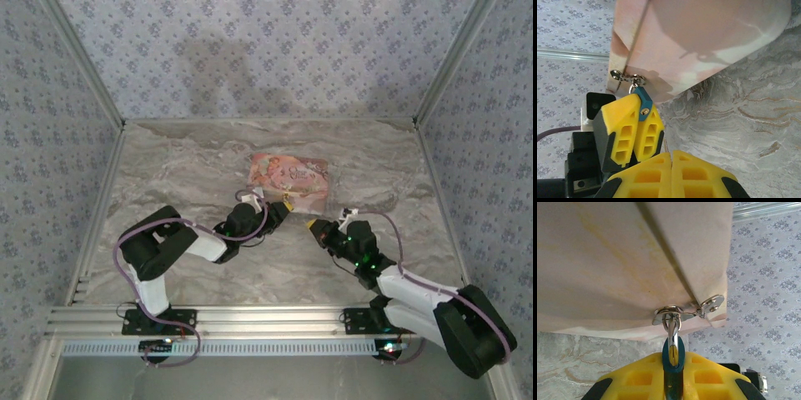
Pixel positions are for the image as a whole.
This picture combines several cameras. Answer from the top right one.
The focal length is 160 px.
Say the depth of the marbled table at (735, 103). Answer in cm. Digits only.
17.6
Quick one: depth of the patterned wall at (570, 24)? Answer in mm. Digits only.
631
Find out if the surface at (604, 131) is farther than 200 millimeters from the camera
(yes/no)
no
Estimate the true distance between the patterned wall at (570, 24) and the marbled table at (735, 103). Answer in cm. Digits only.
71.5
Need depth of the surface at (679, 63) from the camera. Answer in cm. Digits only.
12.6
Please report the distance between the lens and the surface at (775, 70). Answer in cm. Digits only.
13.5
